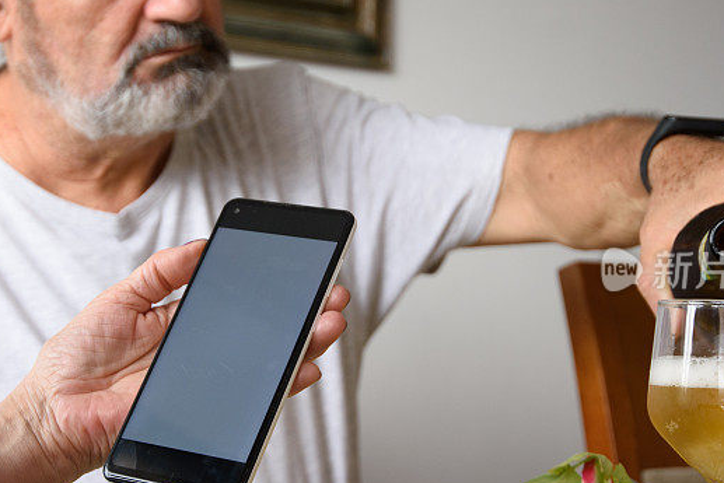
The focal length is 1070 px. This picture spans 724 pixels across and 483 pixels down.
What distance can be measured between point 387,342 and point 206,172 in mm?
773

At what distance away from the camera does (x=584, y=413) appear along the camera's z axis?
1177 mm

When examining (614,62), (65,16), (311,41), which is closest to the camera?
(65,16)

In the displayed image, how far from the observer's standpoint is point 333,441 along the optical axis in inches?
56.8

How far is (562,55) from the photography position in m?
2.40

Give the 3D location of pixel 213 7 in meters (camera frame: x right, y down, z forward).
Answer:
(-0.19, -0.30, 1.36)

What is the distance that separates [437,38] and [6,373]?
1240 mm

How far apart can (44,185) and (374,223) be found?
44 centimetres

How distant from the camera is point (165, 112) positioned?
4.26 ft

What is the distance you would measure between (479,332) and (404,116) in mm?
807

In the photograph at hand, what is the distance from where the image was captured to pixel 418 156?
1.50 m

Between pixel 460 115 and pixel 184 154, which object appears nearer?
pixel 184 154

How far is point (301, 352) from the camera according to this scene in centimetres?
72

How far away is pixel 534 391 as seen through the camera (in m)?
2.30

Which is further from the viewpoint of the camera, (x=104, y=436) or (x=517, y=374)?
(x=517, y=374)

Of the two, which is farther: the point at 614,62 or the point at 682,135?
the point at 614,62

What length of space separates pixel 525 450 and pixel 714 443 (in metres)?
1.61

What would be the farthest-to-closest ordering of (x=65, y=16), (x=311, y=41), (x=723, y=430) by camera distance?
1. (x=311, y=41)
2. (x=65, y=16)
3. (x=723, y=430)

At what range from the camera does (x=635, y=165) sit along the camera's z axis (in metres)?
1.22

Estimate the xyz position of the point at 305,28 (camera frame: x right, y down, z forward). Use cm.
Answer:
(-10, -40, 201)

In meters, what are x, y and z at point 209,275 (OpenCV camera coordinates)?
(-0.11, 0.03, 0.80)

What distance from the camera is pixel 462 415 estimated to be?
219 cm

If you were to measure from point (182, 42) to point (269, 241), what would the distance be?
0.59 metres
